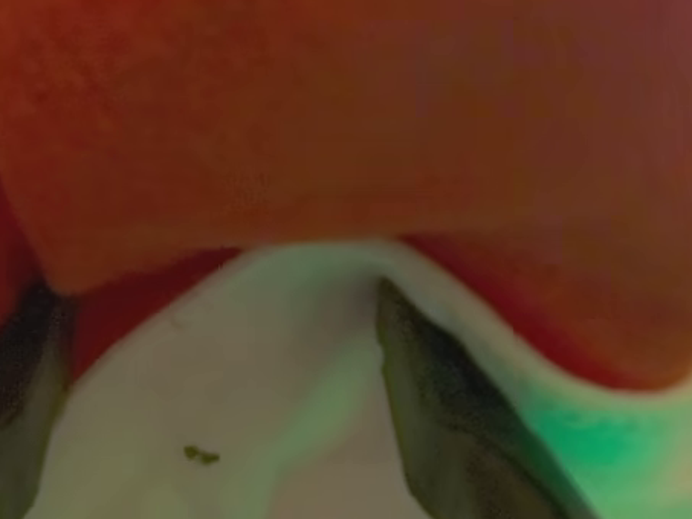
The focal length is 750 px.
farthest of the spot at pixel x=107, y=186 and the spot at pixel x=132, y=306: spot at pixel x=132, y=306
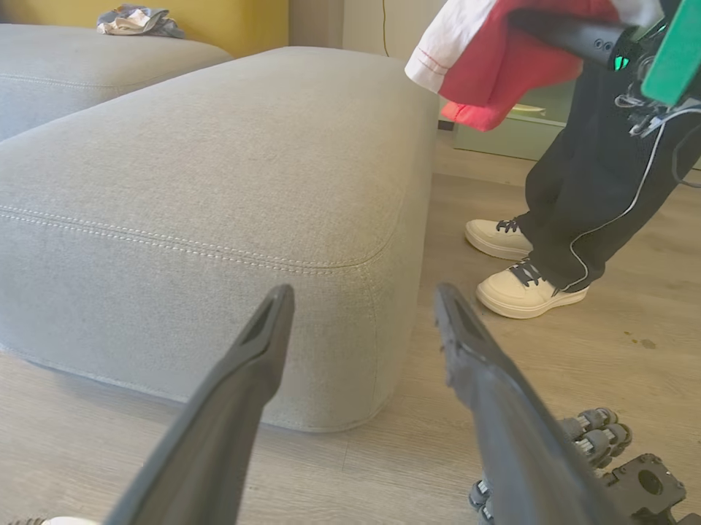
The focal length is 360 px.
farthest of the spot at pixel x=79, y=362 and the spot at pixel x=369, y=314: spot at pixel x=79, y=362
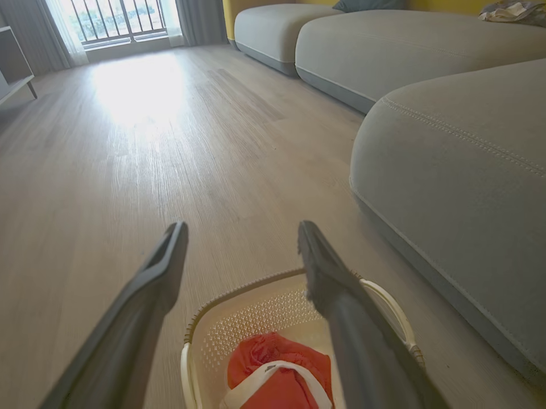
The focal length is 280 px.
farthest of the spot at pixel x=249, y=133 and the spot at pixel x=206, y=229: spot at pixel x=249, y=133
